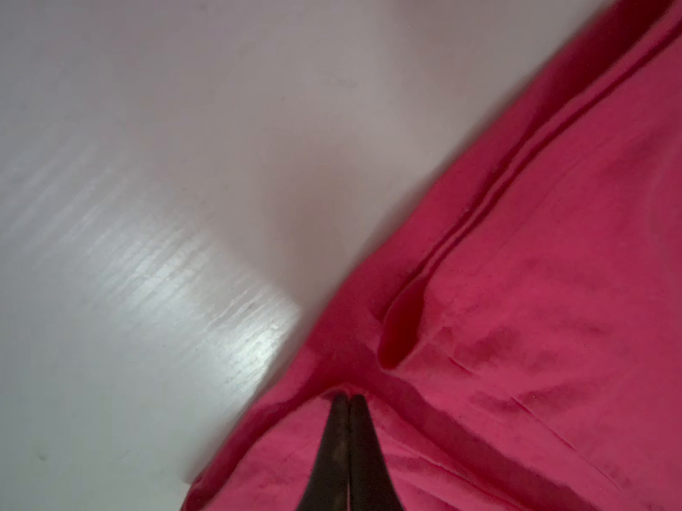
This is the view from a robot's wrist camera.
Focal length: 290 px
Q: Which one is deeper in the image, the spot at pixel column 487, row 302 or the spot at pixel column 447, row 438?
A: the spot at pixel column 447, row 438
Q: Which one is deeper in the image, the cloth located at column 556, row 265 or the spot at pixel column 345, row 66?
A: the cloth located at column 556, row 265
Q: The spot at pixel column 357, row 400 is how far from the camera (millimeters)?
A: 91 millimeters
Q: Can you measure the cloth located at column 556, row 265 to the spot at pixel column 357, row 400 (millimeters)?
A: 88 millimeters
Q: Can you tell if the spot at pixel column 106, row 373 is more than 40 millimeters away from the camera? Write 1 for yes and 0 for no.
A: 1
